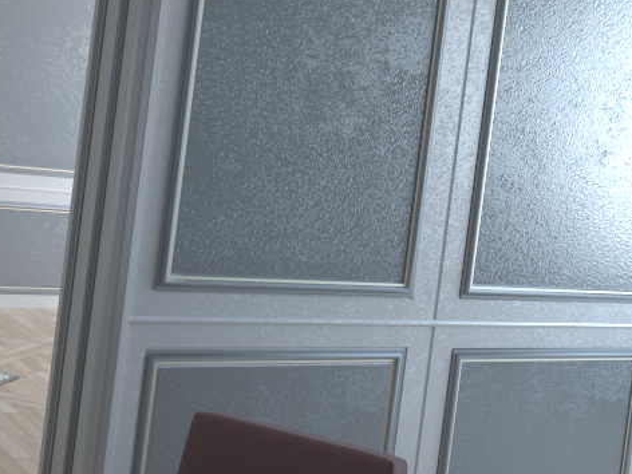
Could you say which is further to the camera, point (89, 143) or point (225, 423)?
point (89, 143)

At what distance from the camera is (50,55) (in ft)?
21.7

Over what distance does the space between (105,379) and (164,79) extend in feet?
2.55

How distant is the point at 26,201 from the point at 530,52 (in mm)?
3776

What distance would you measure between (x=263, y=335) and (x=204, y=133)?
0.59 m

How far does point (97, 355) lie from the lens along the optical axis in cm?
309

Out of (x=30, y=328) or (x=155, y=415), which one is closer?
(x=155, y=415)

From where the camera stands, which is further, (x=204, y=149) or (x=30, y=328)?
(x=30, y=328)

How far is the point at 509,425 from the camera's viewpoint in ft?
12.5

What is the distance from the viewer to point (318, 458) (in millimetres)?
2250

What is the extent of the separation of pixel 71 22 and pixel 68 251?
3653mm

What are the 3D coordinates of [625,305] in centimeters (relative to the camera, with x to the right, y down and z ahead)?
(106, 24, 402)

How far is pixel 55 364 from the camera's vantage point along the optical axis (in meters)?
3.29

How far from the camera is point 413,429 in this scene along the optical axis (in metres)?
3.62

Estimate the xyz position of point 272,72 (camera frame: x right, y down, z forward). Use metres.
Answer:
(-0.12, -0.44, 3.20)

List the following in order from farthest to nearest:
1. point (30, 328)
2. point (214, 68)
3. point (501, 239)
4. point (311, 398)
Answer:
point (30, 328), point (501, 239), point (311, 398), point (214, 68)

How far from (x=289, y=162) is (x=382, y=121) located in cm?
32

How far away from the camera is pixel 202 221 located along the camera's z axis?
10.4 feet

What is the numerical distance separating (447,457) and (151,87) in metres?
1.49

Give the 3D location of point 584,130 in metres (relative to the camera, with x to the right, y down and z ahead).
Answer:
(0.88, -0.35, 3.81)

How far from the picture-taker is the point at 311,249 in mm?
3348

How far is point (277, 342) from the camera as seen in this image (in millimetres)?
3338

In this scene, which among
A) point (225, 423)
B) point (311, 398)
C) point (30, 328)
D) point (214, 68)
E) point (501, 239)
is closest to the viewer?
point (225, 423)
